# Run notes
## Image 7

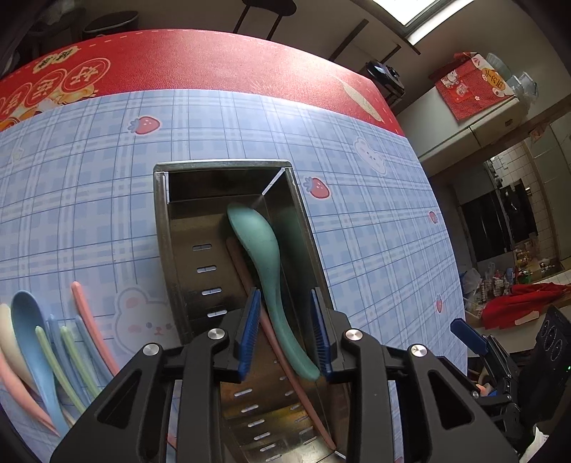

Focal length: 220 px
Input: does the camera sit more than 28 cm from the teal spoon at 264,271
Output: no
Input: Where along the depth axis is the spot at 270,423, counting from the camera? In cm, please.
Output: 12.6
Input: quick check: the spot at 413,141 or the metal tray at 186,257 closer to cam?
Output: metal tray at 186,257
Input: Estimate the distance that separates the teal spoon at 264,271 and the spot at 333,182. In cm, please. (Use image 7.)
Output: 13.4
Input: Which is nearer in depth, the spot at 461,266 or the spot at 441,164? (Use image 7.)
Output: spot at 441,164
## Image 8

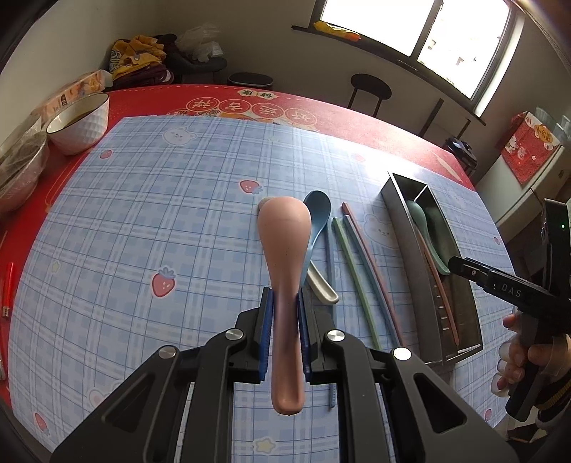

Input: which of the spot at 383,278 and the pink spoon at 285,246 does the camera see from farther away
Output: spot at 383,278
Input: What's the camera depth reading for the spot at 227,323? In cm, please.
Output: 17.9
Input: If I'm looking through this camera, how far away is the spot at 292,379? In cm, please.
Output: 8.9
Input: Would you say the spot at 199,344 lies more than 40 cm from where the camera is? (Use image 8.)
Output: no
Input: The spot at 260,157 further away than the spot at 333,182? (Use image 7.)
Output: no
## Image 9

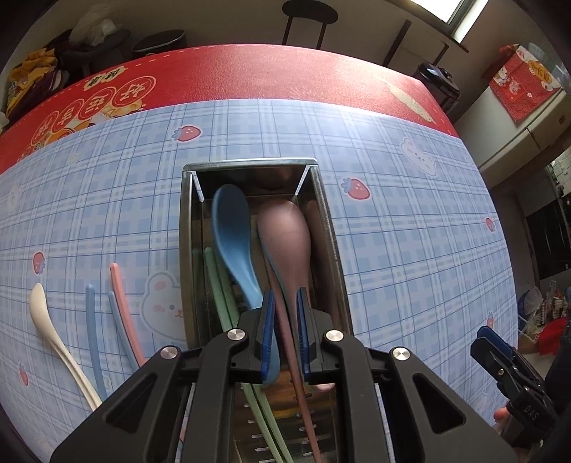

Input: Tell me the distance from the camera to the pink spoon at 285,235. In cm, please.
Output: 14.5
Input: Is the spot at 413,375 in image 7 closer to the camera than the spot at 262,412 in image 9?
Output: yes
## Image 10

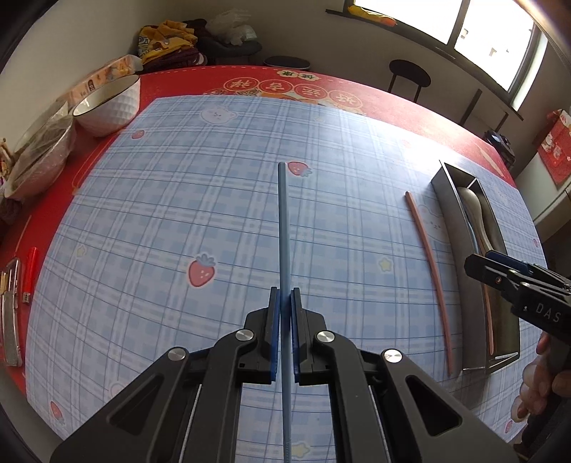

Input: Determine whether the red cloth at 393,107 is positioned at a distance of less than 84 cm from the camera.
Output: yes
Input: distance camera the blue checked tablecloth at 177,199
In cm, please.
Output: 21.4
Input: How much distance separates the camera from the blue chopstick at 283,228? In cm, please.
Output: 14.3
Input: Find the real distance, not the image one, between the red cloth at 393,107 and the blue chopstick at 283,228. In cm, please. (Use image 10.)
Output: 45.4
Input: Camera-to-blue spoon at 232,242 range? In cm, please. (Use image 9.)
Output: 14.3
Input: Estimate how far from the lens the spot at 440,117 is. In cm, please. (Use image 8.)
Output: 106.8
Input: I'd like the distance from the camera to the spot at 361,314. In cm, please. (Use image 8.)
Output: 20.7
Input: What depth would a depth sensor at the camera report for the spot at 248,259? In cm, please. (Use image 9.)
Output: 14.5
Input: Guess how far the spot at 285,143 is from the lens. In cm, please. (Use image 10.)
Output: 27.2
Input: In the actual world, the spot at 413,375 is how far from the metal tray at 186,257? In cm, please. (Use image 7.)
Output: 14.4
